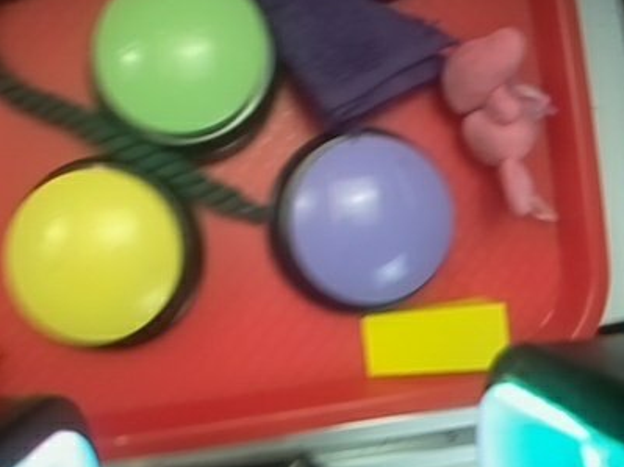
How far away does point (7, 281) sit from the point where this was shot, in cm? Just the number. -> 24.0
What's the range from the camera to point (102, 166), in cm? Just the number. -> 21.7
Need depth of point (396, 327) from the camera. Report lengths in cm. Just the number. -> 25.0
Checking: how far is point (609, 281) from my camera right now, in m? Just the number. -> 0.259
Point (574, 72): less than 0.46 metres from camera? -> yes
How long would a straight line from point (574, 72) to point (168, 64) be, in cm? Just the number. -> 19.2
